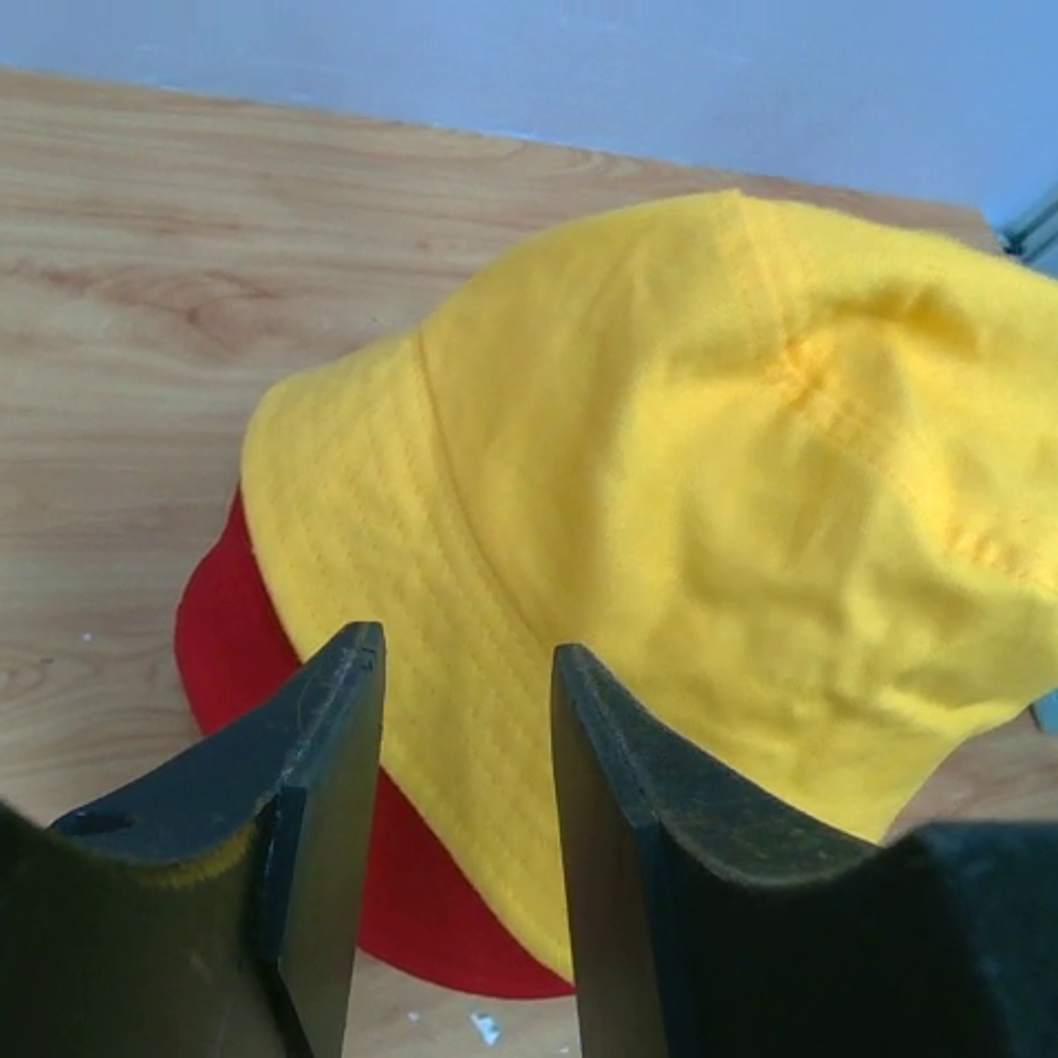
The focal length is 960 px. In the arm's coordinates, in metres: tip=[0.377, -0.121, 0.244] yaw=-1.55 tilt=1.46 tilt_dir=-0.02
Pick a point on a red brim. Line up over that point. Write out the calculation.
Red brim: pixel (430, 931)
Going straight down, the gripper lands at: (234, 928)
Gap right in the image ≈ 0.034 m
Gap up in the image ≈ -0.018 m
Image right, in the arm's axes = (cos(yaw), sin(yaw)) = (cos(-1.55), sin(-1.55)) = (0.021, -1.000)
Image up, in the arm's axes = (-sin(yaw), cos(yaw)) = (1.000, 0.021)
Move = gap right × image right + gap up × image up = 0.034 × (0.021, -1.000) + (-0.018) × (1.000, 0.021) = (-0.017, -0.034) m
New position = tip + move = (0.377, -0.121) + (-0.017, -0.034) = (0.360, -0.155) m
Distance to move = √((-0.017)² + (-0.034)²) = 0.038 m
Lined up before moving (within 0.02 m)? 0.038 ≥ 0.02, so no
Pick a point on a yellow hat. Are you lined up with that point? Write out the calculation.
Yellow hat: pixel (761, 450)
Going straight down, the gripper lands at: (234, 928)
Gap right in the image ≈ 0.059 m
Gap up in the image ≈ 0.054 m
Image right, in the arm's axes = (cos(yaw), sin(yaw)) = (cos(-1.55), sin(-1.55)) = (0.021, -1.000)
Image up, in the arm's axes = (-sin(yaw), cos(yaw)) = (1.000, 0.021)
Move = gap right × image right + gap up × image up = 0.059 × (0.021, -1.000) + 0.054 × (1.000, 0.021) = (0.055, -0.058) m
New position = tip + move = (0.377, -0.121) + (0.055, -0.058) = (0.432, -0.179) m
Distance to move = √(0.055² + (-0.058)²) = 0.080 m
Lined up (within 0.02 m)? 0.080 ≥ 0.02, so no
